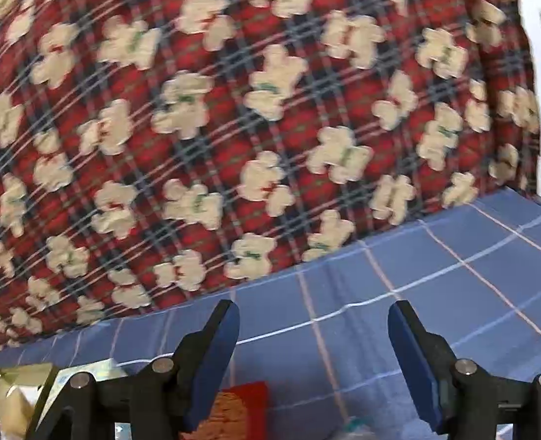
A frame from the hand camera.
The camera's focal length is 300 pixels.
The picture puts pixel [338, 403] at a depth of 19.6 centimeters.
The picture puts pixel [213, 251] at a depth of 38.6 centimeters.
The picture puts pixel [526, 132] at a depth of 31.3 centimeters.
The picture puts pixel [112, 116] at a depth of 29.4 centimeters.
